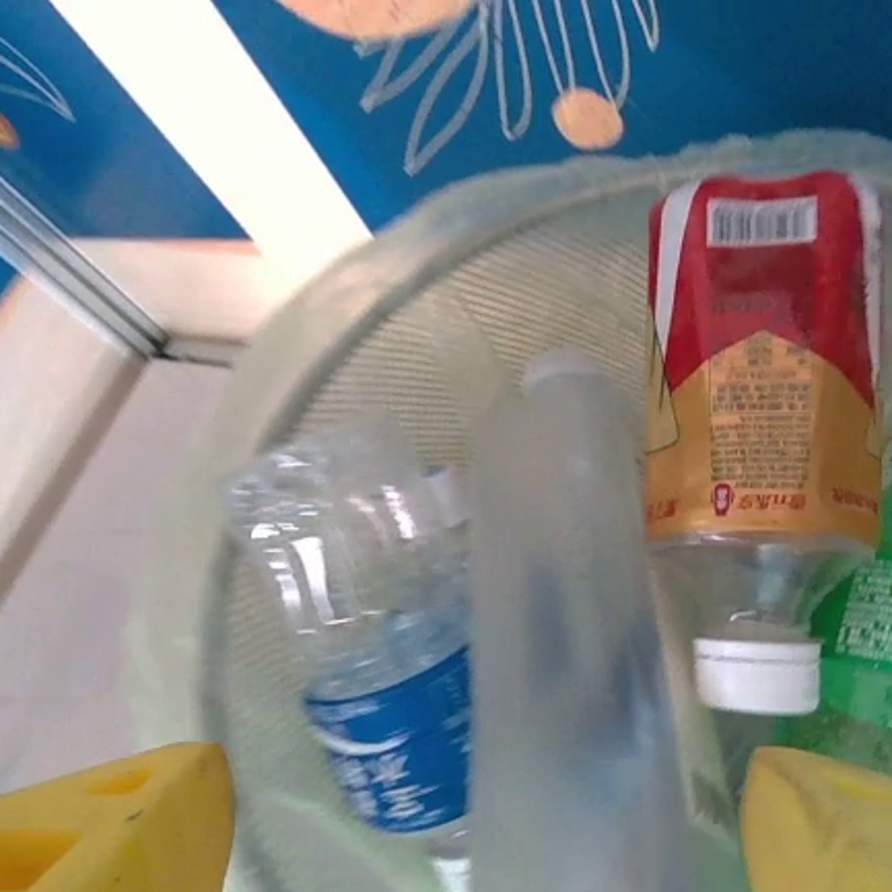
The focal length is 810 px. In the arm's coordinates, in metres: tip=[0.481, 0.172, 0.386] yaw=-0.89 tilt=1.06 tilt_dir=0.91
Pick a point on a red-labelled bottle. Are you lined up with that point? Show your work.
Red-labelled bottle: pixel (761, 371)
Spot straight below the gripper: (657, 875)
Gap right in the image ≈ 0.041 m
Gap up in the image ≈ 0.103 m
Image right, in the arm's axes = (cos(yaw), sin(yaw)) = (cos(-0.89), sin(-0.89)) = (0.629, -0.777)
Image up, in the arm's axes = (-sin(yaw), cos(yaw)) = (0.777, 0.629)
Move = gap right · image right + gap up · image up = 0.041 · (0.629, -0.777) + 0.103 · (0.777, 0.629) = (0.106, 0.033) m
New position = tip + move = (0.481, 0.172) + (0.106, 0.033) = (0.587, 0.205) m
Distance to move = √(0.106² + 0.033²) = 0.111 m
Lined up (within 0.02 m)? 0.111 ≥ 0.02, so no
